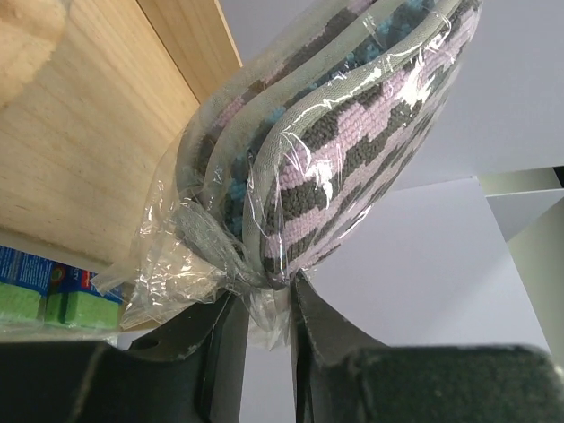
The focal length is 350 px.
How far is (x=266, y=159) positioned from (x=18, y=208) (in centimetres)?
9.1

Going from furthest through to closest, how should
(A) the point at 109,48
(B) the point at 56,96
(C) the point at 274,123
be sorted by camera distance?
(A) the point at 109,48
(B) the point at 56,96
(C) the point at 274,123

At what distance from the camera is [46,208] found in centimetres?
13.3

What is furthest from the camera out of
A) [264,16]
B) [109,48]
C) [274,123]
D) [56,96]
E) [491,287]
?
[491,287]

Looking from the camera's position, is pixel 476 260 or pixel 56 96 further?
pixel 476 260

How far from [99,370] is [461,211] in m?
0.90

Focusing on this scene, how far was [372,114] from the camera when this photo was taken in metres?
0.11

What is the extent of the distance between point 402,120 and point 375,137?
0.01 m

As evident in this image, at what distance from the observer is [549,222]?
1.84 metres

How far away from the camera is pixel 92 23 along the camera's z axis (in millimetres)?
181

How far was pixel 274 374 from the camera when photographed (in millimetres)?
749

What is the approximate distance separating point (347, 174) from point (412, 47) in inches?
1.82

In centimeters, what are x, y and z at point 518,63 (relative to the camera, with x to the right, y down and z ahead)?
(35.4, -22.2, 51.3)

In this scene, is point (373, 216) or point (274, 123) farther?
point (373, 216)

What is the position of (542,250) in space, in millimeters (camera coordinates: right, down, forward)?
(1359, 203, 1777)

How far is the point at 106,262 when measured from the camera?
16.4 cm

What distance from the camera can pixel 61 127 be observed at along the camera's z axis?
147 mm

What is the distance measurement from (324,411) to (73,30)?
198 millimetres

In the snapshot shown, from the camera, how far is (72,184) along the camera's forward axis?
14.9cm

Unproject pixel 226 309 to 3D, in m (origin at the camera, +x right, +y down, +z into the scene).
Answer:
(-0.015, 0.027, 0.097)

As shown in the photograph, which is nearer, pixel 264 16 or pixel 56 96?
pixel 56 96

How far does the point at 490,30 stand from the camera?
0.46m

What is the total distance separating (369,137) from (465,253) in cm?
77.6
